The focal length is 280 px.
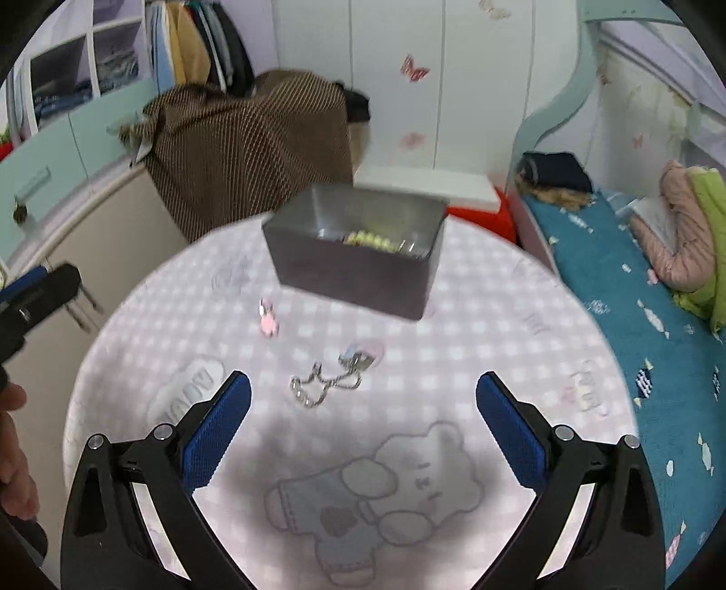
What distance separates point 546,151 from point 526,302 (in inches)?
48.76

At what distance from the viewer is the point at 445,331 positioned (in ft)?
0.73

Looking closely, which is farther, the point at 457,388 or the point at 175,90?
the point at 175,90

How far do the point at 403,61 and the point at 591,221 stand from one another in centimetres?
104.0

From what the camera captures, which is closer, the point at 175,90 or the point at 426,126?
the point at 175,90

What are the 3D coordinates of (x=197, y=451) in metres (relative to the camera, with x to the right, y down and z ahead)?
(-0.048, 0.046, 0.062)

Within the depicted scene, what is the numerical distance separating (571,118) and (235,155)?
54.53 inches

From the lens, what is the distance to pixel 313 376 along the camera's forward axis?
0.20 metres

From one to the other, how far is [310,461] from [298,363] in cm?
7.7

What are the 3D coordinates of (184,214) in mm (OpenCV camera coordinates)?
(-593, -271, 769)

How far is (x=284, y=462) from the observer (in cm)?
15.5

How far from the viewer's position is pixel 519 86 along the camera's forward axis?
823mm

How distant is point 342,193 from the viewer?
0.895ft

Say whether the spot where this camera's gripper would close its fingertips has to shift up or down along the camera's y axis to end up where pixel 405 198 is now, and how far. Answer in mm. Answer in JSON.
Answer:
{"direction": "up", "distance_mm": 128}

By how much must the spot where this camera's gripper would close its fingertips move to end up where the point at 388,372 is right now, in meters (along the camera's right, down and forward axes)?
(0.018, 0.020, 0.071)

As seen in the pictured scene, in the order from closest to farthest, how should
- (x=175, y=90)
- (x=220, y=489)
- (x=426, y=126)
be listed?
1. (x=220, y=489)
2. (x=175, y=90)
3. (x=426, y=126)

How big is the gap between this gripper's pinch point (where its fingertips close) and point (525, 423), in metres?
0.08

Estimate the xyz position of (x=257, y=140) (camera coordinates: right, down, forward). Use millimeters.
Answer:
(-239, -354, 538)

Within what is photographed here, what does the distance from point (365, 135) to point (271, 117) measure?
2.514 ft

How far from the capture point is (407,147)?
1.19 m

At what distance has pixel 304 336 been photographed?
0.740 feet

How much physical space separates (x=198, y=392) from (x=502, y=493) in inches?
9.23

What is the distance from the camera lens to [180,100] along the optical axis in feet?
2.03

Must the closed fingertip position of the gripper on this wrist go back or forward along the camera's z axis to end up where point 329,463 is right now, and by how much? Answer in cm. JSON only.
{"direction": "forward", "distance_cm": 2.6}

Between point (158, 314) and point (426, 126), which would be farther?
point (426, 126)

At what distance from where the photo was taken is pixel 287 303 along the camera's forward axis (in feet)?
0.83

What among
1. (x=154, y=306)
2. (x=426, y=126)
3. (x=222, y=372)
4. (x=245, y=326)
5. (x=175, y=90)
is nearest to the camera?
(x=222, y=372)
